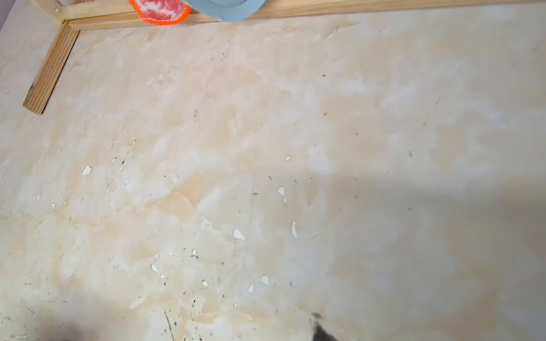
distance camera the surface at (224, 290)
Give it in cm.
23.5 cm
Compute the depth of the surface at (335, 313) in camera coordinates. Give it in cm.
21.1 cm
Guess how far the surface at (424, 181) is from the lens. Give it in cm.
22.3 cm
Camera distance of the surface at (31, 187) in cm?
35.8 cm
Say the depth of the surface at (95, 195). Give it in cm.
31.5 cm
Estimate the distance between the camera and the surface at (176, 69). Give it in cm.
33.6 cm
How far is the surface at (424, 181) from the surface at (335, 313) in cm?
8.9 cm
